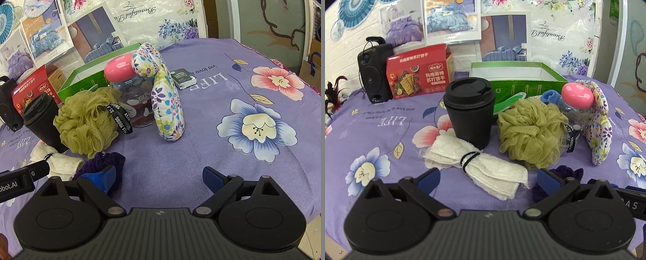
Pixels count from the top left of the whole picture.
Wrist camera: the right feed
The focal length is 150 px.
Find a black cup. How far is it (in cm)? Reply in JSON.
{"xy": [470, 112], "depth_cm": 21.4}
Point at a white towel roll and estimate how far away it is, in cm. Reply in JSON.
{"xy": [479, 165], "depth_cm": 22.3}
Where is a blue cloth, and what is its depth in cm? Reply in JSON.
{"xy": [550, 97], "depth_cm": 29.3}
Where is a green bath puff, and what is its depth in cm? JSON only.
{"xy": [529, 132], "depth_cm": 20.9}
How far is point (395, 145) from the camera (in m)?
0.291
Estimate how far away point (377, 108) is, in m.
0.422
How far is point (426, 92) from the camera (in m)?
0.470
